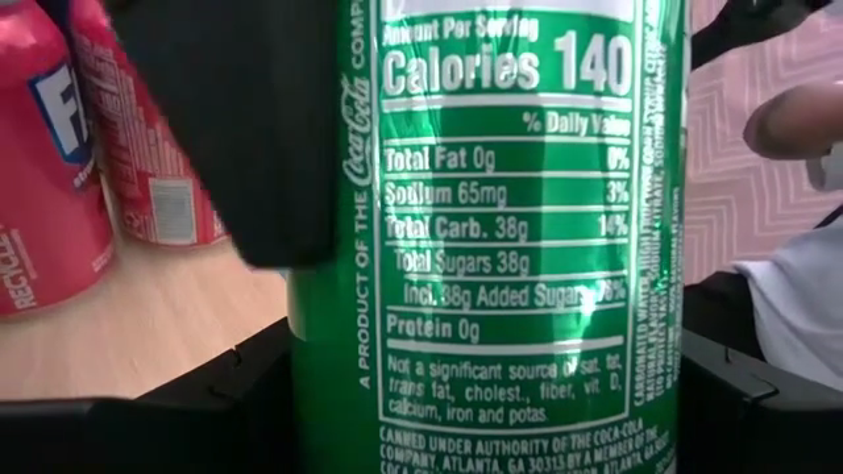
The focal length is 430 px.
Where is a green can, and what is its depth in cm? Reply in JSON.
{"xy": [488, 317], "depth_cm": 5.5}
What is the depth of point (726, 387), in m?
0.063
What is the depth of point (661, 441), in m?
0.062
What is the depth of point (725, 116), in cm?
203.4
